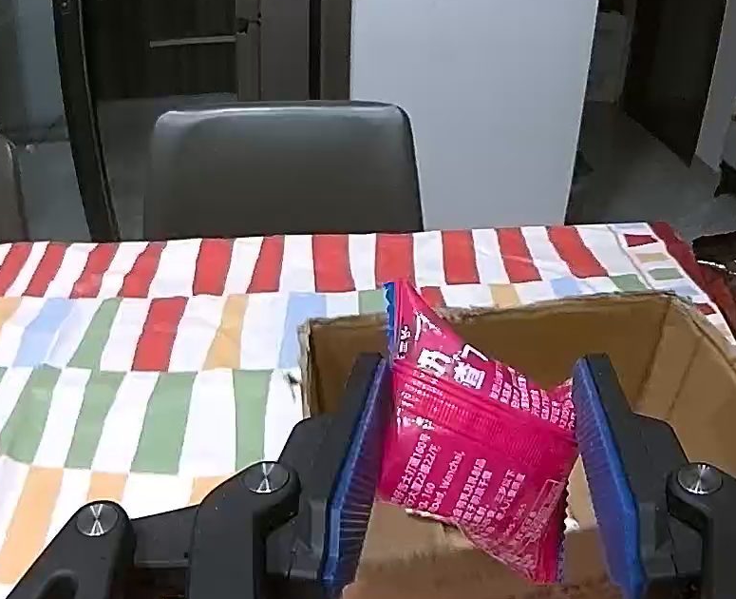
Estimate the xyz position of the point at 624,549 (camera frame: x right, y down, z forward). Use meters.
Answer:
(0.033, 0.035, 0.069)

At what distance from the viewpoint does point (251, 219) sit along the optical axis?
0.76 metres

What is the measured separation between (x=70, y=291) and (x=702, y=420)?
60.6 centimetres

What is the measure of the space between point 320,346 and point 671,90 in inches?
122.57

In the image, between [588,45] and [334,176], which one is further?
[588,45]

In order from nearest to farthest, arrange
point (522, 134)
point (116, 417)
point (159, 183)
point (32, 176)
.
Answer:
point (116, 417) < point (159, 183) < point (522, 134) < point (32, 176)

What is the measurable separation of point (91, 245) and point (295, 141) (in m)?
0.30

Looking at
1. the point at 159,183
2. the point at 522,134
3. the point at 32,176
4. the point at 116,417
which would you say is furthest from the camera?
the point at 32,176

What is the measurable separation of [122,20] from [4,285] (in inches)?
118.05

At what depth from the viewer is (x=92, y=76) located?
1.43m

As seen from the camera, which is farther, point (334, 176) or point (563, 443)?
point (334, 176)

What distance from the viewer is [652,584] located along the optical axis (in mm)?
62

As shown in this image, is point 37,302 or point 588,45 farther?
point 588,45

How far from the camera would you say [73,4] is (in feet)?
4.07

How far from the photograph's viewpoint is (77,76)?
136.2 cm

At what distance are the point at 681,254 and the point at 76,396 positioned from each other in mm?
674

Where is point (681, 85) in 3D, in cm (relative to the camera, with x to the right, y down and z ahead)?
(163.5, -111.7, 260.5)

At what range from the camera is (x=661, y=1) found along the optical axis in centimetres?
268.3

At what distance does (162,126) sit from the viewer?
29.00 inches

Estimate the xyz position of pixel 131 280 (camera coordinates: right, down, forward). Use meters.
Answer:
(-0.263, -0.015, 0.611)

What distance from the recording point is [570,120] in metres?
1.39

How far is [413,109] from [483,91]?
0.18m

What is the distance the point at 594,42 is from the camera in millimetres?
3079
